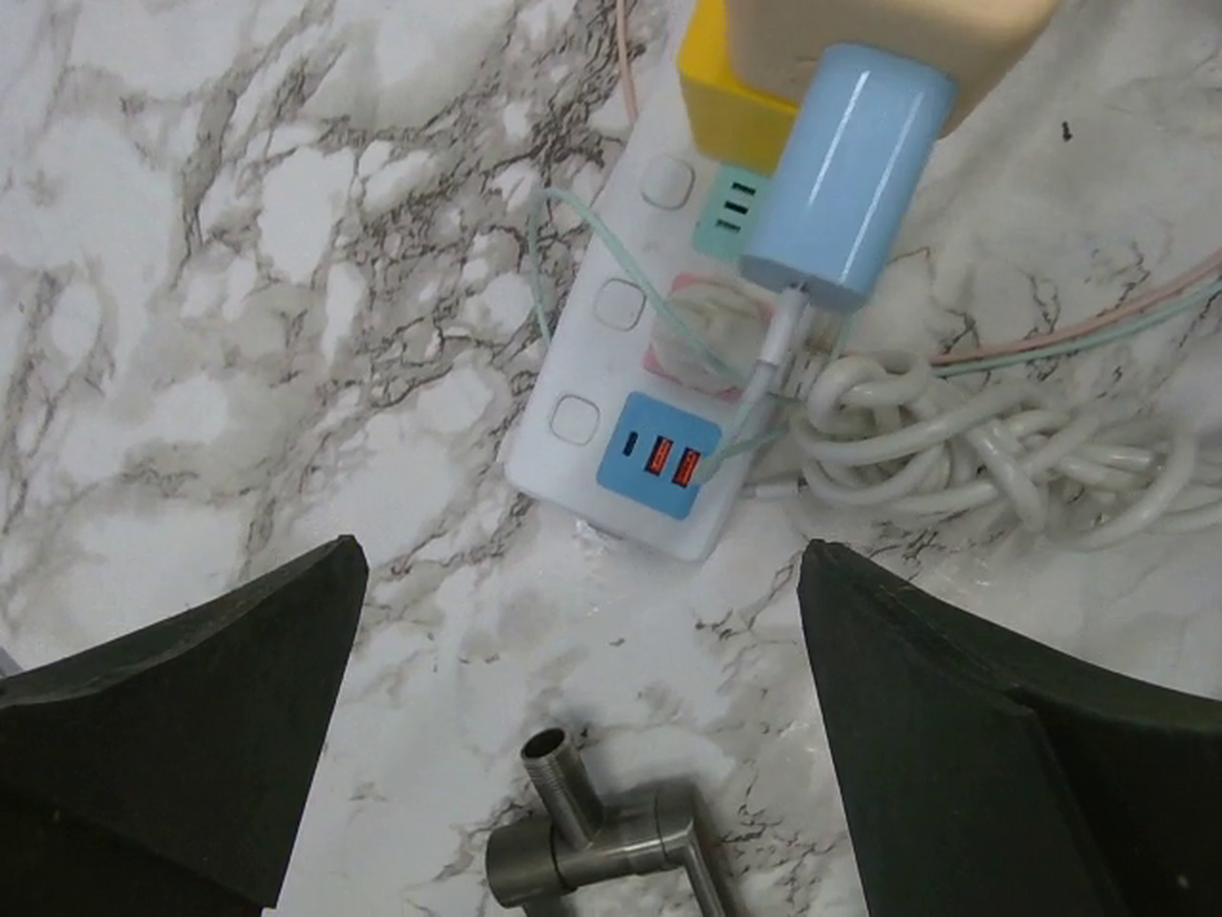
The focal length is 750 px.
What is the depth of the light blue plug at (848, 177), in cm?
14.2
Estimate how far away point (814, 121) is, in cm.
14.0
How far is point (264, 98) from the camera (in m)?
0.307
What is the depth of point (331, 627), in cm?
13.4
